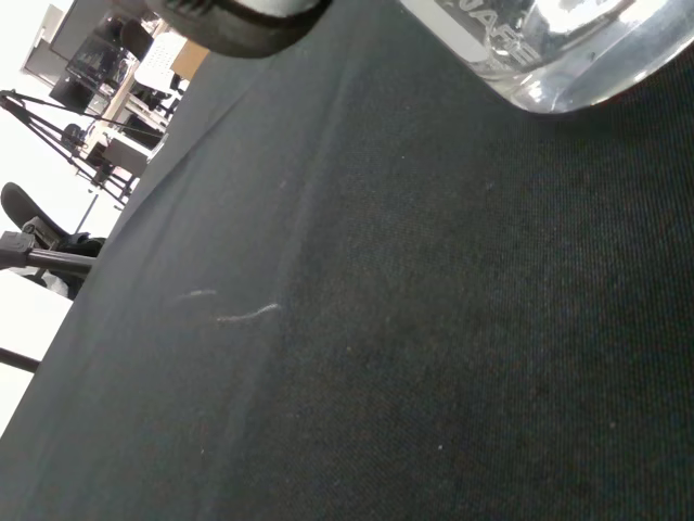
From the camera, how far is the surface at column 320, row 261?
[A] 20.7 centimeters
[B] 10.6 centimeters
A
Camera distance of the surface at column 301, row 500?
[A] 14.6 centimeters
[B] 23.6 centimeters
A
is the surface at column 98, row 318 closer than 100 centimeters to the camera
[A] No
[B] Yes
B
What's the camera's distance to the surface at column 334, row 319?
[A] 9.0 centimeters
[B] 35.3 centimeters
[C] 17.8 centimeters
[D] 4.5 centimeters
C
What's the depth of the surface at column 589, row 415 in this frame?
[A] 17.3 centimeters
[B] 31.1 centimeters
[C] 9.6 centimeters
C
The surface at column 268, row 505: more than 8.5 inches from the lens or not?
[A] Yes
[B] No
B
